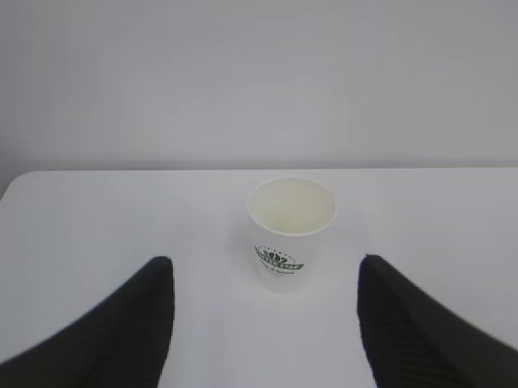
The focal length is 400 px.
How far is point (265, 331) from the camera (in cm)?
42.0
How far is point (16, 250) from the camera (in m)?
0.479
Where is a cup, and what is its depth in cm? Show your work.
Pixel: (290, 209)
Edges: (291, 177), (291, 289)
Size in pixels = 289 - 177 = 112 px
True size ~ 12.7 cm
Distance from the camera = focal length * true size / size in pixels = 400 * 12.7 / 112 = 45.4 cm
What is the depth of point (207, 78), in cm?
53.6
